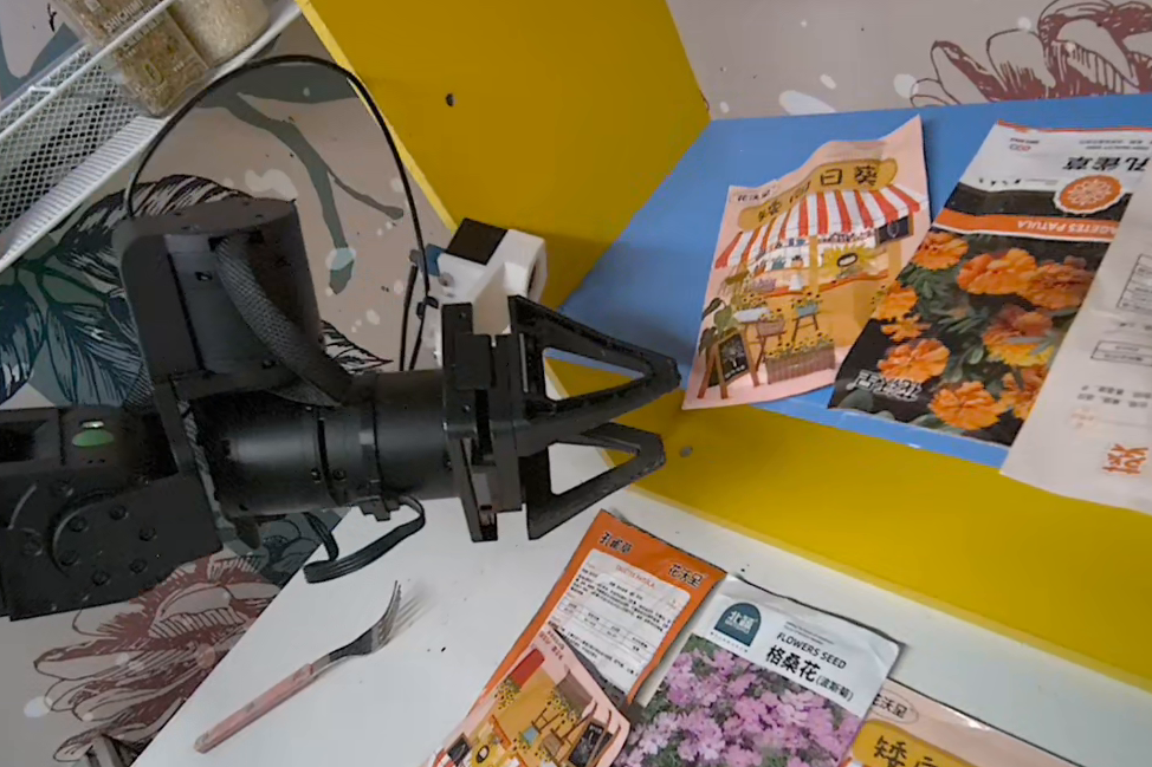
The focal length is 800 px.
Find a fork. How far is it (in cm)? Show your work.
Pixel: (368, 643)
Opposite edges: (231, 736), (399, 607)
Size in pixels = √((399 - 231)² + (736 - 607)²) = 212 px
Actual size ≈ 16.7 cm
Distance = focal length × actual size / size in pixels = 800 × 16.7 / 212 = 63.0 cm
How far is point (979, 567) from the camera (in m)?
0.415
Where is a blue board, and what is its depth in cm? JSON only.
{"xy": [635, 299], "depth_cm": 46.2}
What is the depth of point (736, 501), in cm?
52.0
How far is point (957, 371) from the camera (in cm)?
31.1
